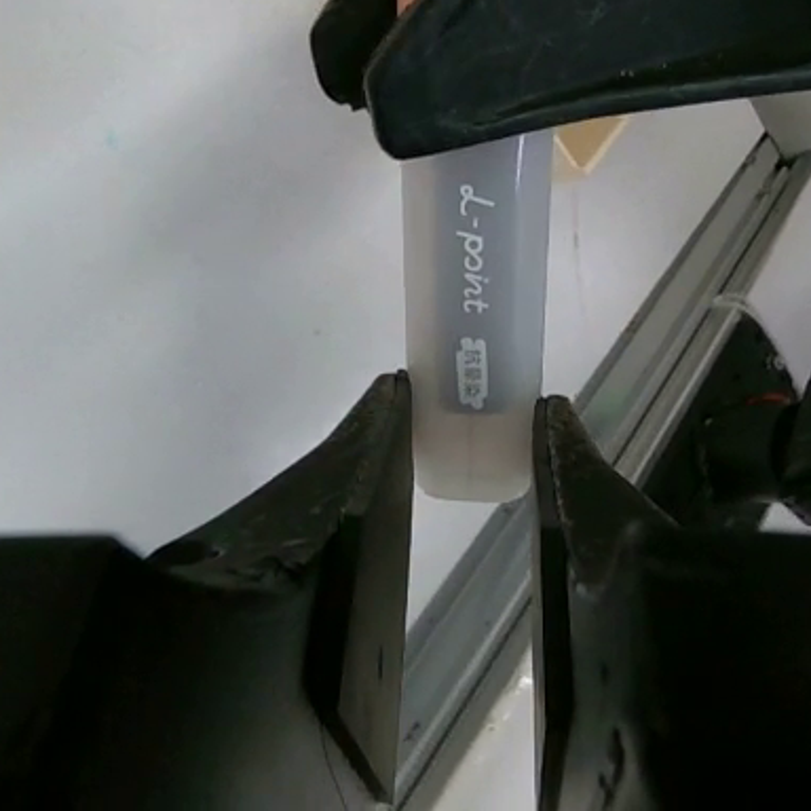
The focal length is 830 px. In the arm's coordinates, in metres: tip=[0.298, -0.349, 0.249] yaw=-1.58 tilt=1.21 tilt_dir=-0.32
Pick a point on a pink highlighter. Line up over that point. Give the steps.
Pink highlighter: at (474, 203)
Where the gripper would land: (475, 404)
Error right in the picture ~ -0.019 m
Error up in the picture ~ 0.027 m
Picture right, in the arm's axes = (cos(yaw), sin(yaw)) = (cos(-1.58), sin(-1.58)) = (-0.009, -1.000)
Picture up, in the arm's axes = (-sin(yaw), cos(yaw)) = (1.000, -0.009)
Move = error right * picture right + error up * picture up = -0.019 * (-0.009, -1.000) + 0.027 * (1.000, -0.009) = (0.027, 0.019) m
Target = tip + move = (0.298, -0.349) + (0.027, 0.019) = (0.325, -0.330) m
Length of the move = sqrt(0.027**2 + 0.019**2) = 0.033 m
Lined up before moving (within 0.02 m)? 0.033 >= 0.02, so no
